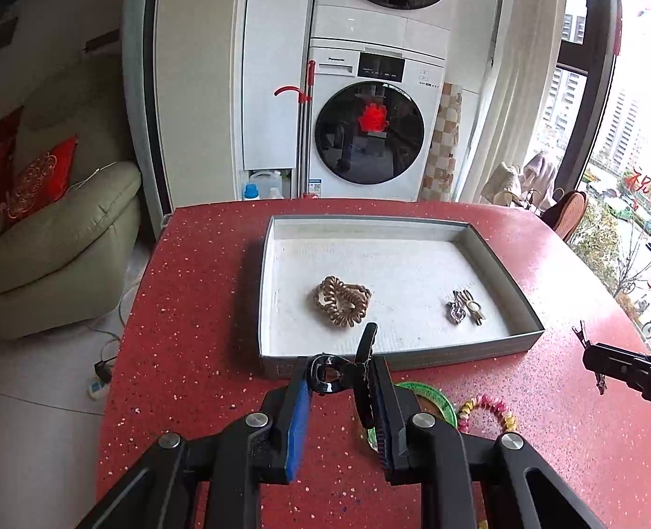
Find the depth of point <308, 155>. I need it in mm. approx. 1027 millimeters
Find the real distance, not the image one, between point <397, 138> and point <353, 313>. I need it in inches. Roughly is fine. approx. 46 inches
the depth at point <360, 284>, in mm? approx. 324 millimeters
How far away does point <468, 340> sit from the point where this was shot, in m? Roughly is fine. approx. 0.27 meters
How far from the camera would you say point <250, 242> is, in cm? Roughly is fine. approx. 38 centimeters
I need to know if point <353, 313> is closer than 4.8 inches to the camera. no
